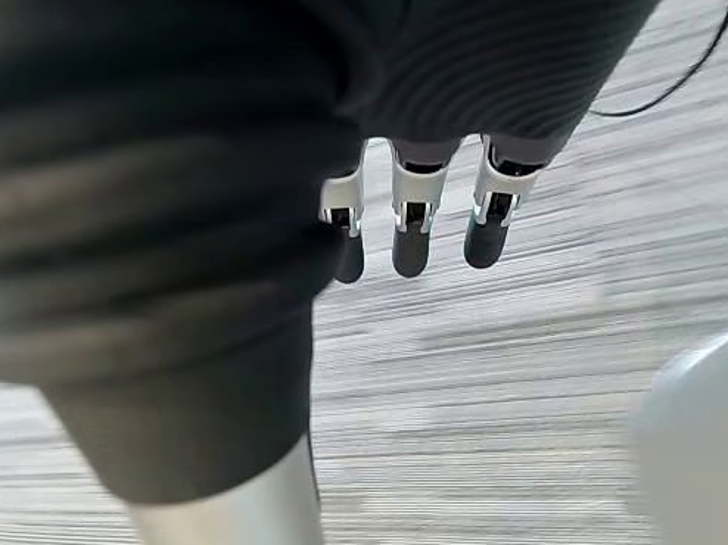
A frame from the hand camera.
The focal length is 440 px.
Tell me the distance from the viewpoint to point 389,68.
7 centimeters
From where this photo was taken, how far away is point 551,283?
60 centimeters
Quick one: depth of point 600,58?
8 centimeters
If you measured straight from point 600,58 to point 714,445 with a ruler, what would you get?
52 centimeters
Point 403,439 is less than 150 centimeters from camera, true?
yes
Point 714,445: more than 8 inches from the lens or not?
yes
